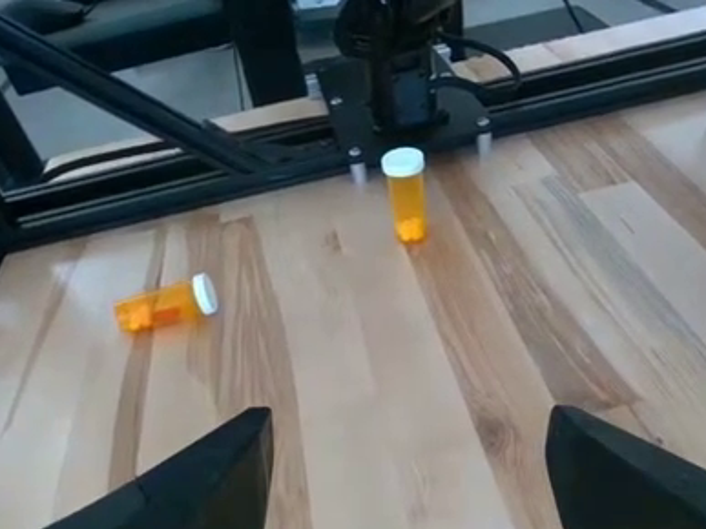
Operator: In image coordinates, must the orange medicine bottle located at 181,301 move up or down to reach the white cap located at 400,157?
Robot: Up
Operator: Given that the orange medicine bottle won't move, must the white cap located at 400,157 go left or right to reach it?
Robot: Left
Operator: Would the gripper's fingertips be past the white cap located at 400,157 after a 20 cm push forward? Reply YES or NO.
Robot: NO
Operator: Looking at this image, if the gripper moves 50 cm forward, will the fingertips travel beyond the orange medicine bottle? Reply YES or NO.
Robot: YES
